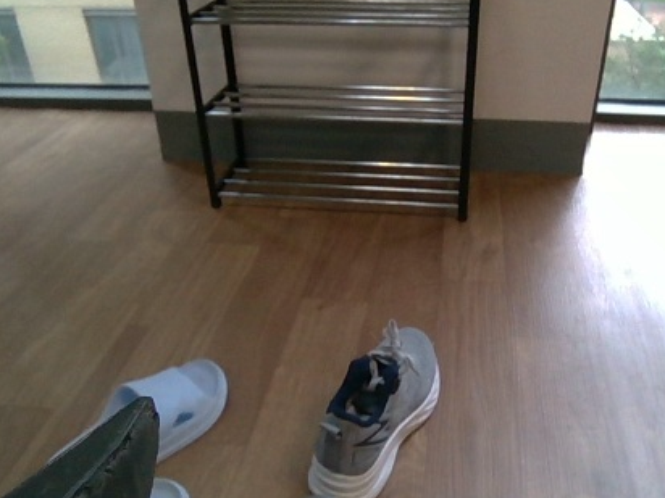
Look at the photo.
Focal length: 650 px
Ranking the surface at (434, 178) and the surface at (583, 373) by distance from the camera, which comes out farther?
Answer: The surface at (434, 178)
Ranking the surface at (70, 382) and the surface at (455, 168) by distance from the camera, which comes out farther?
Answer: The surface at (455, 168)
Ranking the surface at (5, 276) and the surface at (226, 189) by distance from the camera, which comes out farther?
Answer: The surface at (226, 189)
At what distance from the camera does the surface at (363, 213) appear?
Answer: About 1.29 metres
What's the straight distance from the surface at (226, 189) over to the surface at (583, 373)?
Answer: About 0.86 metres
